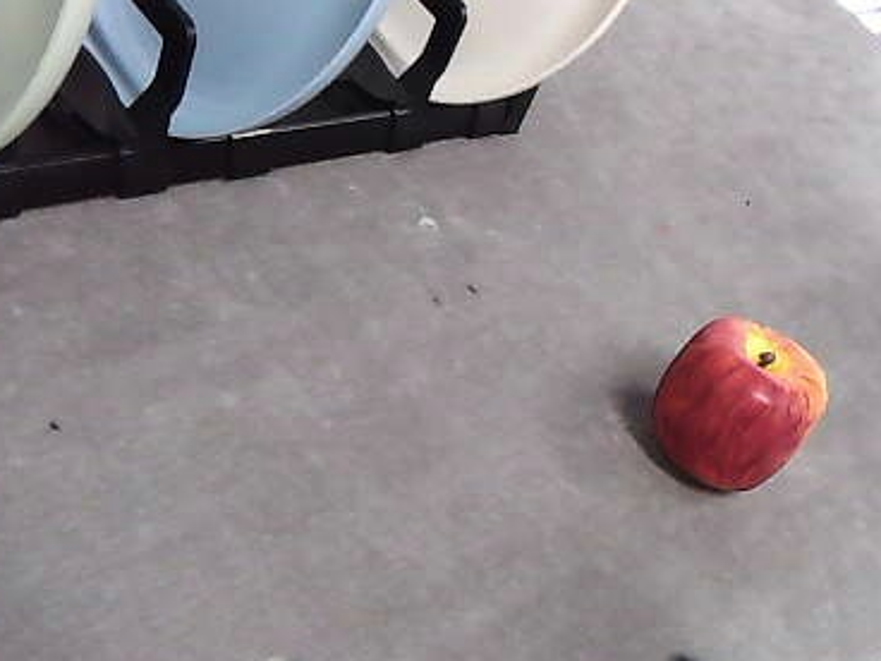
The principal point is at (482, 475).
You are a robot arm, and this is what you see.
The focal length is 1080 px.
Input: What is the position of the apple expressed in the camera frame? Axes: x right, y down, z forward. Answer in millimeters.
Output: 112, -36, 468
